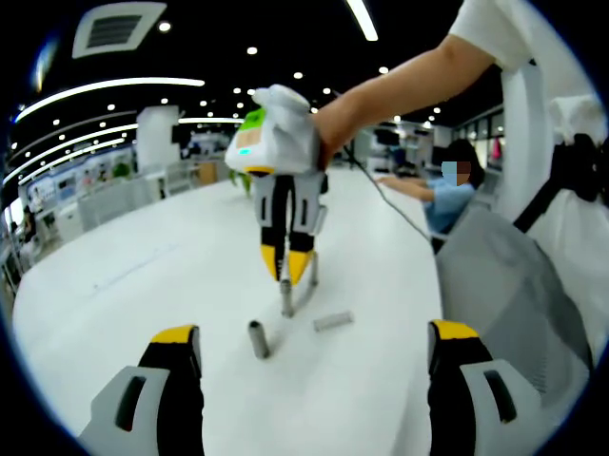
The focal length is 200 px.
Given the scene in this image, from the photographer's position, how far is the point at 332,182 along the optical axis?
1164 mm

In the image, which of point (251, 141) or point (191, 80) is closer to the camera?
point (251, 141)

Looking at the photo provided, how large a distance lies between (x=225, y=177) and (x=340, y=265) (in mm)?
4282

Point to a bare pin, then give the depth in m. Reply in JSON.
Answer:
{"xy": [333, 320], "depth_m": 0.252}

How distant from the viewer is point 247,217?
610 millimetres

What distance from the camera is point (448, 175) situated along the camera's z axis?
909 mm

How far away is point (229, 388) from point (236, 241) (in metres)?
0.348

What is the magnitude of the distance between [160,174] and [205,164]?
1.465 metres

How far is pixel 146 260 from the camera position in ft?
1.154

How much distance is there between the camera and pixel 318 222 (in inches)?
8.07

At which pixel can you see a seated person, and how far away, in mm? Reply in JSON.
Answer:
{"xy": [448, 194], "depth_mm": 821}

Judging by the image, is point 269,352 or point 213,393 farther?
point 269,352

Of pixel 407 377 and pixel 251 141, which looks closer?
pixel 251 141

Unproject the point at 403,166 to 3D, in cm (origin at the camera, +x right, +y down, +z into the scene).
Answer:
(218.6, -155.1, 421.8)

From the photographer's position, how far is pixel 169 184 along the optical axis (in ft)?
7.738

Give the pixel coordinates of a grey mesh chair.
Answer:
(503, 276)

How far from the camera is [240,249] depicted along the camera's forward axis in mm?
425

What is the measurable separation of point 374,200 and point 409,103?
0.641m

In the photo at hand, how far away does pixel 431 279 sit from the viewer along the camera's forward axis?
0.324 meters

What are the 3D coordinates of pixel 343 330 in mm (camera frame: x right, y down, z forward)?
(42, 126, 237)
